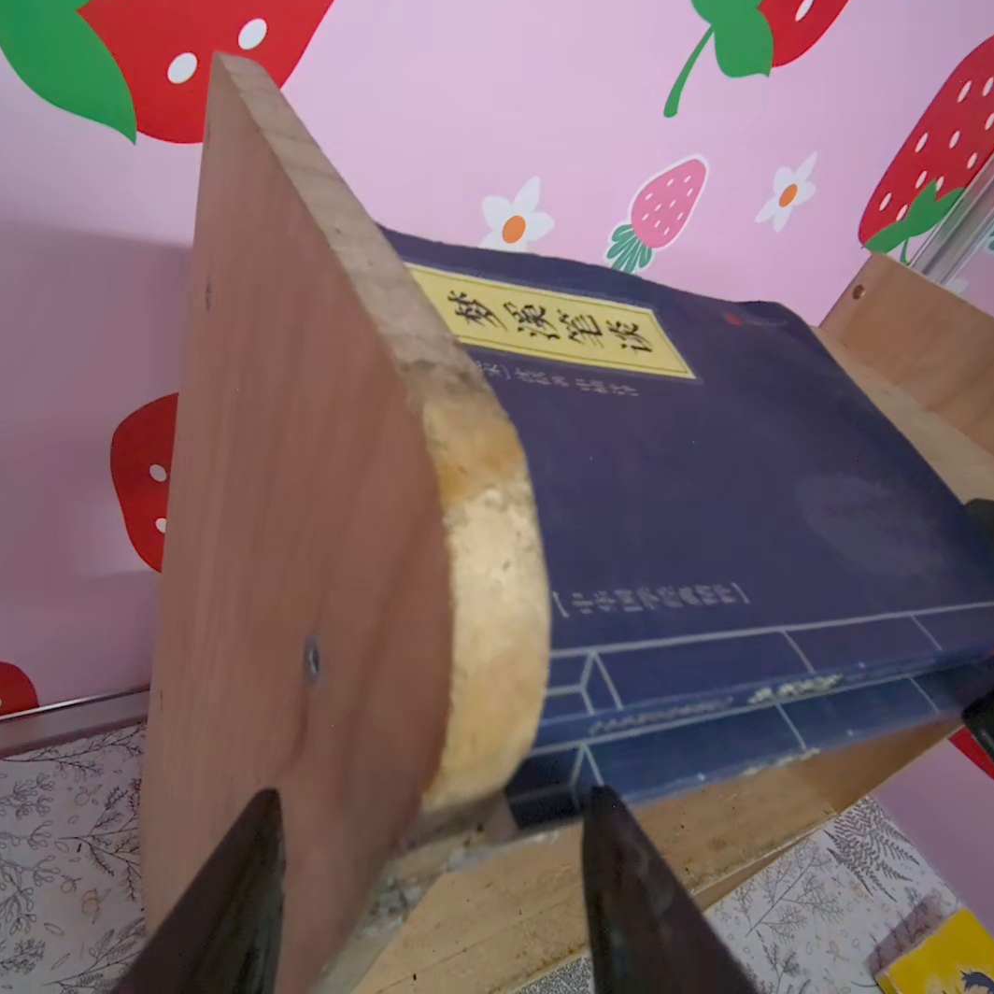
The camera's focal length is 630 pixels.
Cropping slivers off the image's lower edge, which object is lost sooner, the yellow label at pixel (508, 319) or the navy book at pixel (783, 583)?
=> The navy book
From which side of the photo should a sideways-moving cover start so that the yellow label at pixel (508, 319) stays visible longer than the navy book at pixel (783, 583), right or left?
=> Right
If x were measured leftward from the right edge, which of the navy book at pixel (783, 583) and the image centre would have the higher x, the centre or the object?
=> The centre
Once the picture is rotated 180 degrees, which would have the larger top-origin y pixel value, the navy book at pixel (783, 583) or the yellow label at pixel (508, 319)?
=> The yellow label
